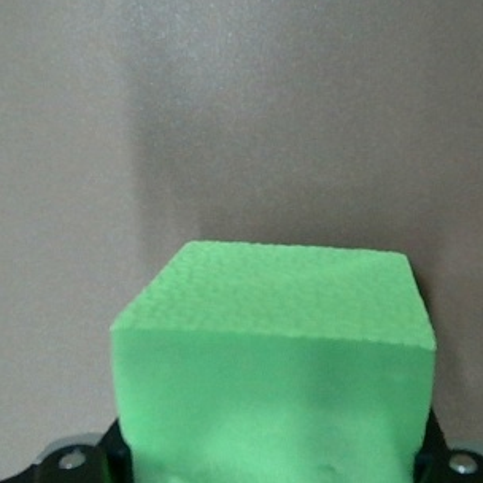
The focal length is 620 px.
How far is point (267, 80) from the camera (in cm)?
17.6
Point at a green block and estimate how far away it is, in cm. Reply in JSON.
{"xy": [274, 366], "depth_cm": 11.2}
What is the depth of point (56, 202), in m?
0.18
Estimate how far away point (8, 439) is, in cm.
19.0
